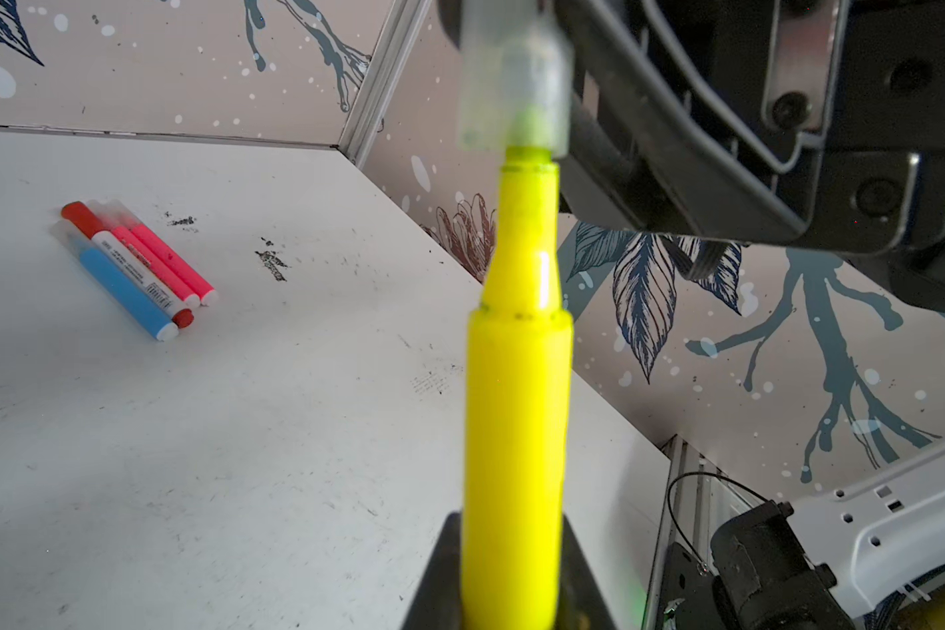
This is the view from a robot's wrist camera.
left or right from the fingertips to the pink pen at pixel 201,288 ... left
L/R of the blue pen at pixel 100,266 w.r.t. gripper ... left
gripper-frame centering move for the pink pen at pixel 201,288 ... left 258 mm / down 98 mm
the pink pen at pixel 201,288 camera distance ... 391 mm
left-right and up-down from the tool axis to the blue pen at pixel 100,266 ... left 317 mm / down 67 mm
